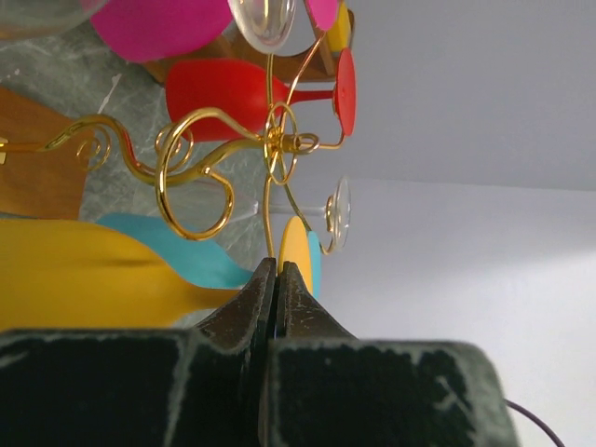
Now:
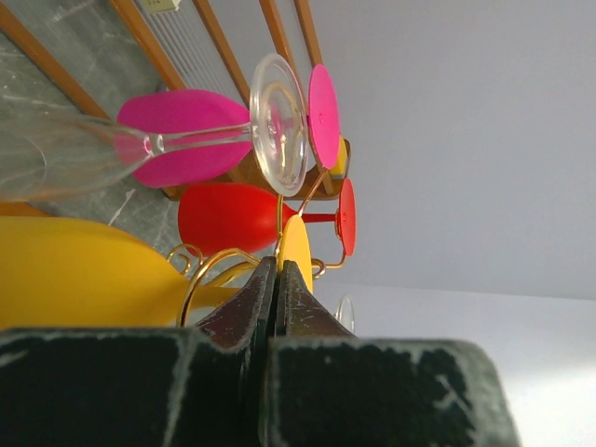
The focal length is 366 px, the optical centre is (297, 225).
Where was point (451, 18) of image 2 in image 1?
out of view
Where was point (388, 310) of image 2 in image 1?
[390, 204]
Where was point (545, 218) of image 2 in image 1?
[563, 105]
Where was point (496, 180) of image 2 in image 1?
[516, 61]
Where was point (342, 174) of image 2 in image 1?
[344, 52]
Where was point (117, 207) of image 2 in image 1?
[105, 94]
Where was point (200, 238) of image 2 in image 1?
hidden
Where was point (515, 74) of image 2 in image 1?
out of view
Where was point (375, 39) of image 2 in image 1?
out of view
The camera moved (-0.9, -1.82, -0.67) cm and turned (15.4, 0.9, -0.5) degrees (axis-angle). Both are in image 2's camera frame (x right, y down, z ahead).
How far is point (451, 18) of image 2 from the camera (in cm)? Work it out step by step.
Match in image 1: out of view, so can't triangulate
Estimated depth: about 55.5 cm
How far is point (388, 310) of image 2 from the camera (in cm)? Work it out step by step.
Match in image 1: (390, 204)
Lens distortion: small
Corrected for the turn = (390, 204) rotated by (-15.4, -0.9, 0.5) degrees = (386, 304)
Disparity in y = 304 - 310 = -6 px, too small to triangulate
Estimated depth: about 104.4 cm
